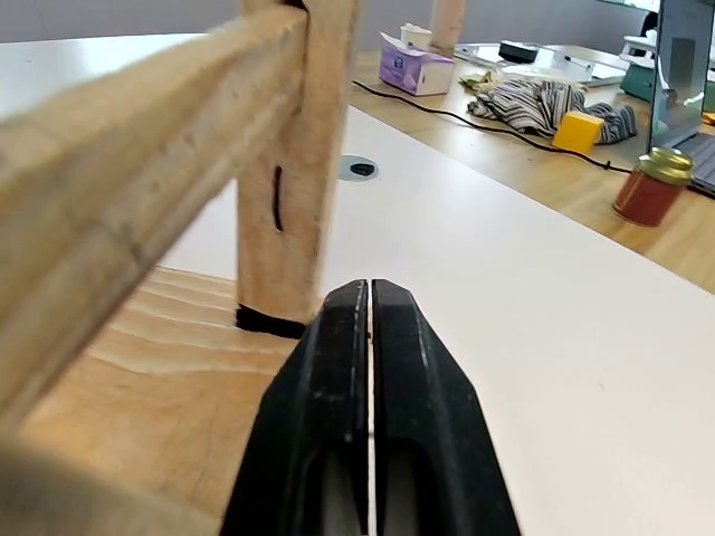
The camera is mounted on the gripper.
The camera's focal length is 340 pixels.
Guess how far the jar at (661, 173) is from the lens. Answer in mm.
347
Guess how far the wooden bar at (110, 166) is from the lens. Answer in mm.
64
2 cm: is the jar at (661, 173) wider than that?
Yes
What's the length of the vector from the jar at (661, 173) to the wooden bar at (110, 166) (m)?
0.461
